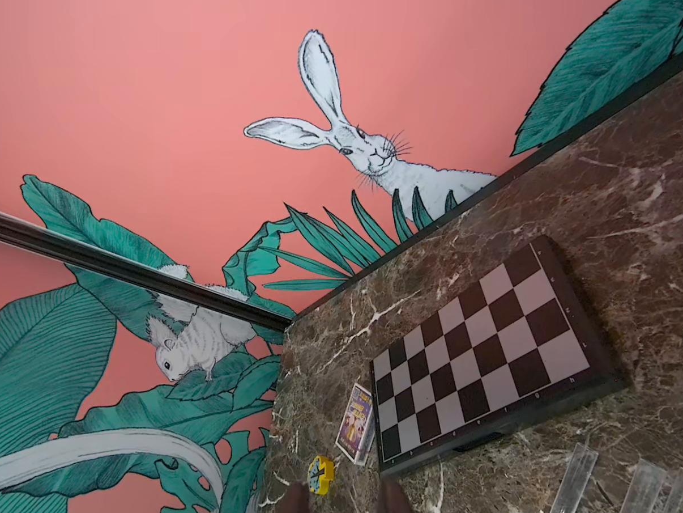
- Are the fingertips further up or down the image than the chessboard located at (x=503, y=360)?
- The fingertips are further down in the image.
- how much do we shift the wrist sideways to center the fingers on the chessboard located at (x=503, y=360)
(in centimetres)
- That's 15.3 cm right.
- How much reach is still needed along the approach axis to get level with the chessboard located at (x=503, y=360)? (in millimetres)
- I'd say 230 mm.
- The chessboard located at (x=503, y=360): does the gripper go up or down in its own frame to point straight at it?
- Go down.
